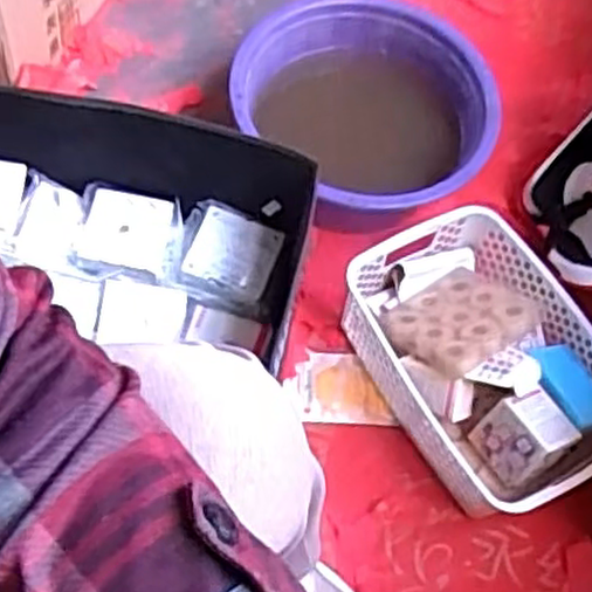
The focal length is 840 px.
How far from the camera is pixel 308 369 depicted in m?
0.91

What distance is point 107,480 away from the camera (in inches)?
11.19

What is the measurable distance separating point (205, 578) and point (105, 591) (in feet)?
0.11

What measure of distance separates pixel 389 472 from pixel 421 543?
0.08 meters

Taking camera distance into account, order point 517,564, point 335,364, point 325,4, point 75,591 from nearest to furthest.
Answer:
point 75,591 → point 517,564 → point 335,364 → point 325,4

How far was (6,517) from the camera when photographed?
279mm

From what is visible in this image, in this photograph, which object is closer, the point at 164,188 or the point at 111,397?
the point at 111,397

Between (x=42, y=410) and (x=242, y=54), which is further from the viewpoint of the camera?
(x=242, y=54)

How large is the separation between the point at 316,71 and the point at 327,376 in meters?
0.41

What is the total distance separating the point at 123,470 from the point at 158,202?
0.66m

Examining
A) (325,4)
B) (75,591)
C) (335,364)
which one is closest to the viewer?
(75,591)

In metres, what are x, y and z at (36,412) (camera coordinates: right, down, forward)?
(-0.093, 0.041, 0.291)

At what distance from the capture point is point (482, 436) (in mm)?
843

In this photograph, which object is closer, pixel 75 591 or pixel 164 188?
pixel 75 591

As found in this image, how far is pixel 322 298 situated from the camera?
0.94 meters

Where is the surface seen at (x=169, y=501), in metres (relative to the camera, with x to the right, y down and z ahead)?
(-0.044, 0.072, 0.286)

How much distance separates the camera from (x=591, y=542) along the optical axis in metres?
0.84

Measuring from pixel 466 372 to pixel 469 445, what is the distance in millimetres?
78

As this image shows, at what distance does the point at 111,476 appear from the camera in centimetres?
28.6

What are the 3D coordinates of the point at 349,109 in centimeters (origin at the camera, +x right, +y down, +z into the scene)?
(6.2, -22.6, 109.9)

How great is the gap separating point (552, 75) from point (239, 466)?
95.6cm

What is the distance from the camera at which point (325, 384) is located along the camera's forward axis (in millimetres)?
904

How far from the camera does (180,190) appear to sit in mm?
907
